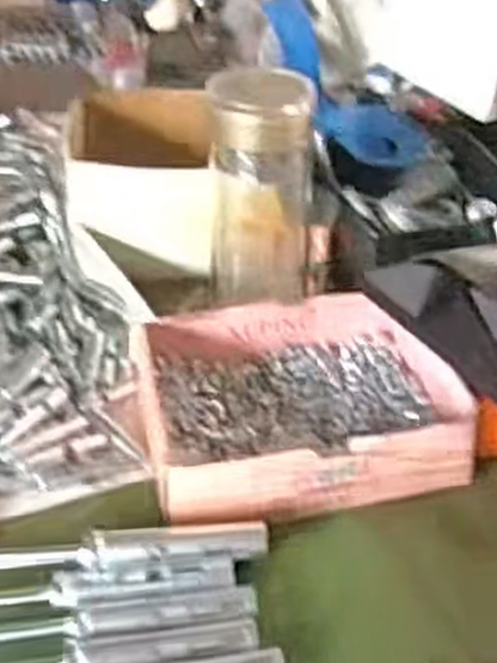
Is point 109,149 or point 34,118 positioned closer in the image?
point 109,149

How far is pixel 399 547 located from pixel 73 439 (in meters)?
0.198

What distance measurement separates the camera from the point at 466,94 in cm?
68.4

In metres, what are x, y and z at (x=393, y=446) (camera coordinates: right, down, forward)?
(0.077, 0.061, 0.501)

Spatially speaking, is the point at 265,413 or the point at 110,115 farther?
the point at 110,115

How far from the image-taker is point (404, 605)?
18.84 inches

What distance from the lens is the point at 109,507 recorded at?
1.719ft

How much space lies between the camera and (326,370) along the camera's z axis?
607mm

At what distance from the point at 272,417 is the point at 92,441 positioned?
0.108 m

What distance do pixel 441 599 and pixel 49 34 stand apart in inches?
32.16

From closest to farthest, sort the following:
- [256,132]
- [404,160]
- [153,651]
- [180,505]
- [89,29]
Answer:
[153,651] → [180,505] → [256,132] → [404,160] → [89,29]

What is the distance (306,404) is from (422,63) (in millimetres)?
305

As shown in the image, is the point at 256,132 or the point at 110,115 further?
the point at 110,115

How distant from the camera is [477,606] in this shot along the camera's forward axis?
1.568 feet

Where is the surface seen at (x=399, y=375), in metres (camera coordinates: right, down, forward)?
(0.096, 0.028, 0.592)

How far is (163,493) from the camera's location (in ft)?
1.631

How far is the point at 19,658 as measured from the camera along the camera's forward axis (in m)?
0.452

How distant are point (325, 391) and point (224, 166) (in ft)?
0.506

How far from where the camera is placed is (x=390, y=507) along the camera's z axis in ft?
1.749

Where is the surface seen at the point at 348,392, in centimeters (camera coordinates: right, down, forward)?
(6.3, 3.8, 59.2)

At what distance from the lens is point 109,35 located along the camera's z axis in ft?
3.318

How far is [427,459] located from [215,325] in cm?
16.1

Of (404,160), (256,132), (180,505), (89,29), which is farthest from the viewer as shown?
(89,29)
